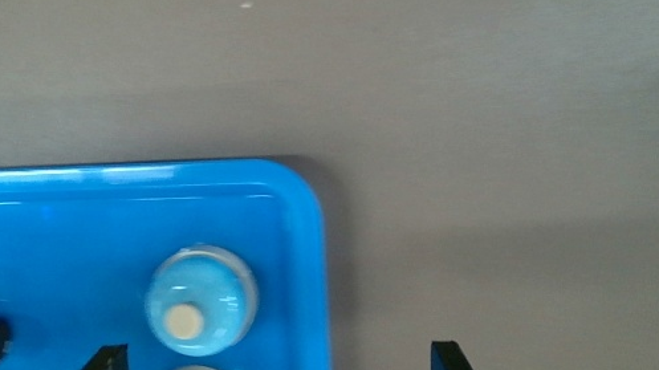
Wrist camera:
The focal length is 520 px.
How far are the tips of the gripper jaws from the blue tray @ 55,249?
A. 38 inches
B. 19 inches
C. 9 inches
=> C
